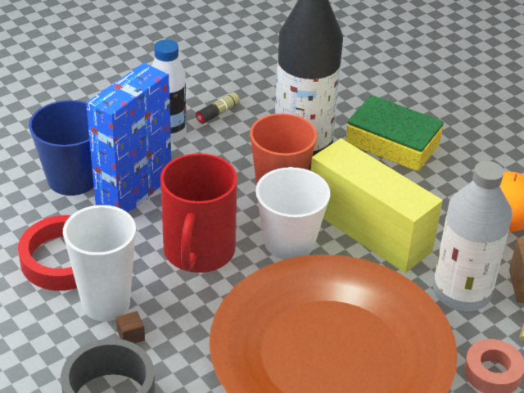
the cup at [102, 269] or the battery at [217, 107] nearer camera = cup
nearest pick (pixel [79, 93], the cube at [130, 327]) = cube at [130, 327]
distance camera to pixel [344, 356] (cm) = 117
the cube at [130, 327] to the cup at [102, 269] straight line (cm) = 7
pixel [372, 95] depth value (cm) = 146
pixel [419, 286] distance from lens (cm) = 123
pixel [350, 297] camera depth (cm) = 123
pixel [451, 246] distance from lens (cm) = 118
